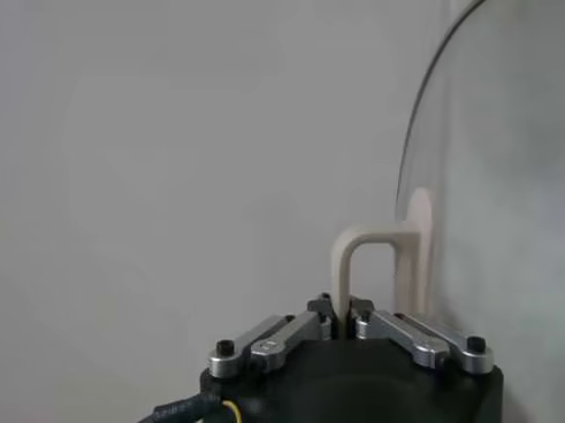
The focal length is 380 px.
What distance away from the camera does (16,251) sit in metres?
0.60

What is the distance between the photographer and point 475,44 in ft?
1.28

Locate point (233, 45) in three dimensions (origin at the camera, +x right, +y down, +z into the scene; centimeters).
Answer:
(-6.4, -22.0, 50.9)

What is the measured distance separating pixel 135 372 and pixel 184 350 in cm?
9.5

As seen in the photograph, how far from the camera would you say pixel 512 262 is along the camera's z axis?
32.9cm

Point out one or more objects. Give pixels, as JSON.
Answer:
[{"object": "handle", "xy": [372, 245]}, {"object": "glass", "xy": [546, 174]}]

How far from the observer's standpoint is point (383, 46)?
0.49m

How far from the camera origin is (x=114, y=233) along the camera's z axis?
585mm

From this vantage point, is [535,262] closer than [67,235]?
Yes

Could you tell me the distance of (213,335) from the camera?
610mm

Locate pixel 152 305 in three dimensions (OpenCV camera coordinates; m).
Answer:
(-0.200, 0.146, 0.607)

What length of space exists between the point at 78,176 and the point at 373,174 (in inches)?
16.60

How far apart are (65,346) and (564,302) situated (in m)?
0.69

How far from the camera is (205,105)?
0.53 meters

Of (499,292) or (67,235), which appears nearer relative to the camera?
(499,292)

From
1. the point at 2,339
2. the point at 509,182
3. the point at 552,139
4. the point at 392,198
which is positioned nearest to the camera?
the point at 552,139

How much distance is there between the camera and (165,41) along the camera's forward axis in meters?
0.52
